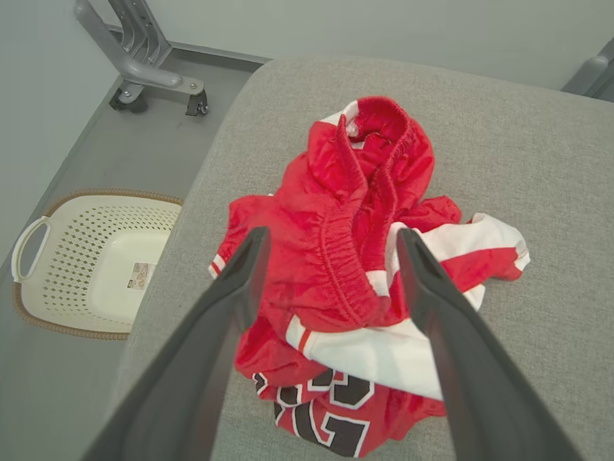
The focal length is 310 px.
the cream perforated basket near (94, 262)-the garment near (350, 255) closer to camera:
The garment.
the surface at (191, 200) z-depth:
34.6 cm.
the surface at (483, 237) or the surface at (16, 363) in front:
The surface at (483, 237).
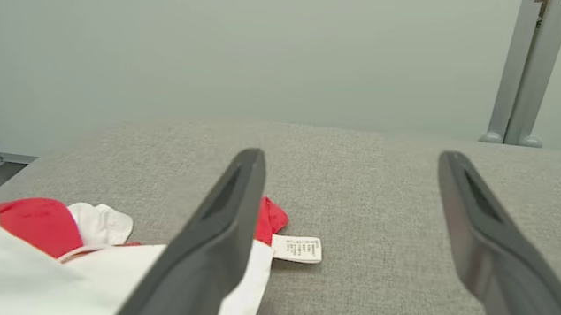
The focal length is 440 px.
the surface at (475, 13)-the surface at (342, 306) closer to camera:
The surface at (342, 306).
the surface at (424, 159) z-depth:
39.2 cm.
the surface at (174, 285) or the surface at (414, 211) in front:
The surface at (174, 285).
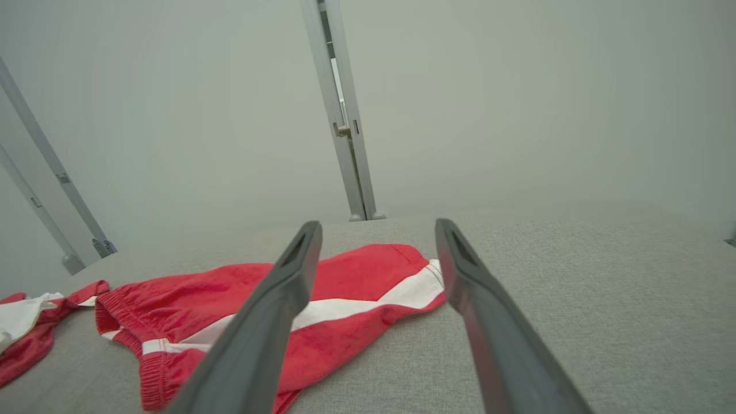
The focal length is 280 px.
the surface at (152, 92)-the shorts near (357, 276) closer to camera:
The shorts near (357, 276).
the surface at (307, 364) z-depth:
23.5 cm.
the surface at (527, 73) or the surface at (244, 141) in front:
The surface at (527, 73).
